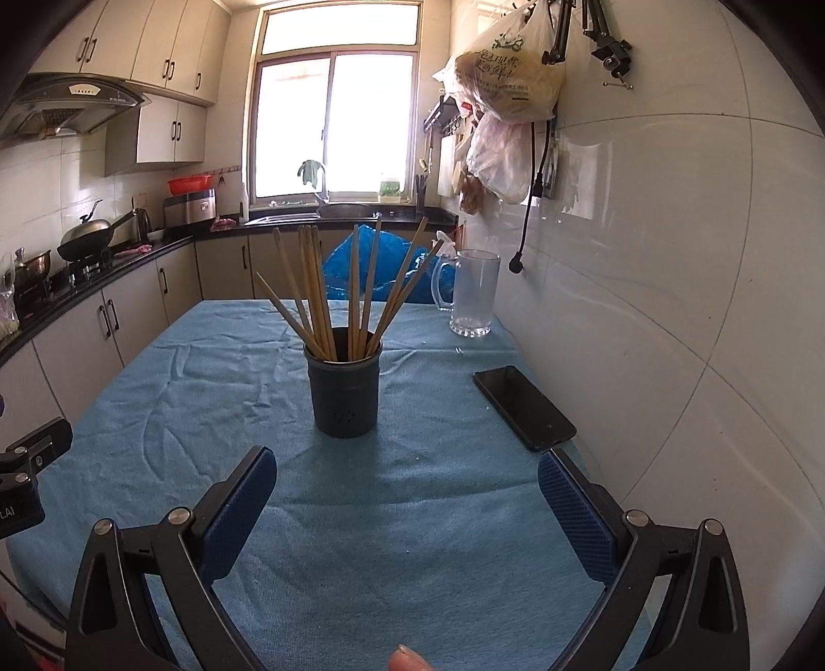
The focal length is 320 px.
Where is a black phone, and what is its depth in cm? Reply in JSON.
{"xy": [524, 407], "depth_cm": 39.2}
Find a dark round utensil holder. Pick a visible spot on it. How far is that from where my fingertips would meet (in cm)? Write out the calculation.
Where the fingertips would meet: pixel (408, 444), depth ≈ 12.9 cm
Dark round utensil holder: pixel (344, 389), depth ≈ 30.7 cm
Ahead = object depth - fingertip depth = 30.7 - 12.9 = 17.8 cm
Right of the fingertips ≈ -6.2 cm
Down from the fingertips ≈ -0.5 cm
Distance = √(ahead² + right² + down²) = √(17.8² + (-6.2)² + (-0.5)²) = 18.9 cm
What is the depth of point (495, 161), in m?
0.66
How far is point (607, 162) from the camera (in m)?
0.37
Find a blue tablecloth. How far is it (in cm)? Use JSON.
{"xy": [412, 516], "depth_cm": 25.9}
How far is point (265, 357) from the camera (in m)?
0.47
